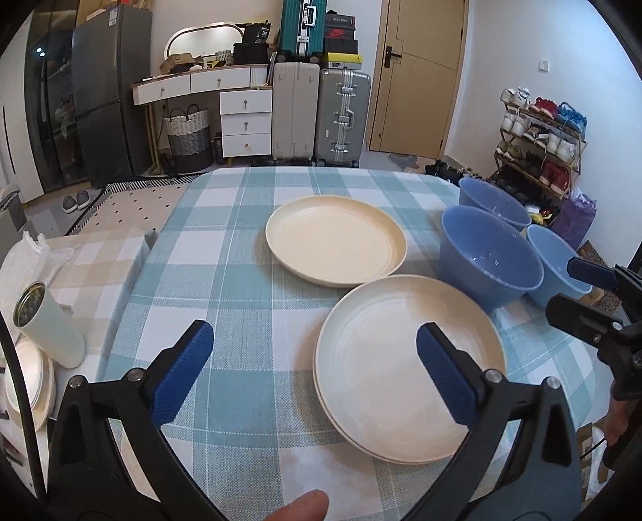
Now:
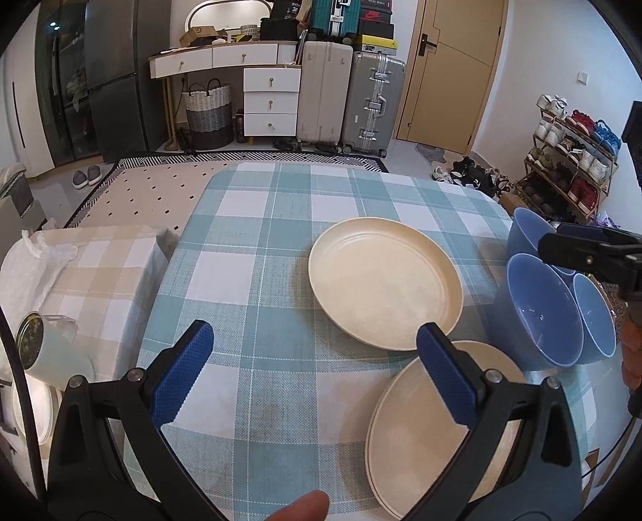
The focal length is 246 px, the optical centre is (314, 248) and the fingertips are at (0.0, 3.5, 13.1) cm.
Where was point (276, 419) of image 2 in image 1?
[236, 348]
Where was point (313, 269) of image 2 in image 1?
[270, 233]
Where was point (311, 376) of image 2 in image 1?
[268, 312]
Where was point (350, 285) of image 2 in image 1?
[303, 245]
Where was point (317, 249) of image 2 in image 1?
[274, 219]
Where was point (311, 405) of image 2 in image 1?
[267, 336]
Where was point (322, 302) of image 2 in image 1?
[278, 255]
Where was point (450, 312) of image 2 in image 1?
[396, 259]
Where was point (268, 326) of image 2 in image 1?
[233, 278]
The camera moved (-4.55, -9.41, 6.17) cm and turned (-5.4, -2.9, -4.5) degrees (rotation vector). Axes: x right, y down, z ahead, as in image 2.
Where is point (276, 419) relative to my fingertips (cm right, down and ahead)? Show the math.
Match in image 1: (236, 348)
Lens distortion: too large to triangulate
Depth ≈ 20.7 cm
Right of the camera ≈ -3.9 cm
Down from the camera ≈ 17.7 cm
From the fingertips = (right, down, depth) − fingertips = (-3.9, 17.7, 20.7) − (0.0, 3.5, 13.1) = (-3.9, 14.2, 7.6) cm
Between the fingers? no
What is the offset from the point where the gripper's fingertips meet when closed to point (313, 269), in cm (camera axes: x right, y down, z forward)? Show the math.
Match in image 1: (270, 233)
Lens distortion: small
With the camera's turn undone = (270, 233) rotated by (5.4, 2.9, 4.5) degrees = (285, 207)
Disparity in y = 207 − 269 = -62 px
Pixels from centre = 207 − 248 = -41 px
Depth = (focal length × move down − pixels from centre × move ahead) ÷ disparity = (246 × (-9.41) − (-41) × 6.17) ÷ (-62) = (-2314.86 − (-252.97)) ÷ (-62) = -2061.89 ÷ (-62) = 33.3 cm
Right of the camera = (x − centre x) × depth ÷ focal length = (313 − 314) × 33.3 ÷ 246 = -0.1 cm
Down from the camera = (y − centre y) × depth ÷ focal length = (269 − 248) × 33.3 ÷ 246 = 2.8 cm
From the fingertips = (right, down, depth) − fingertips = (-0.1, 2.8, 33.3) − (0.0, 3.5, 13.1) = (-0.1, -0.7, 20.2) cm
Between the fingers? no
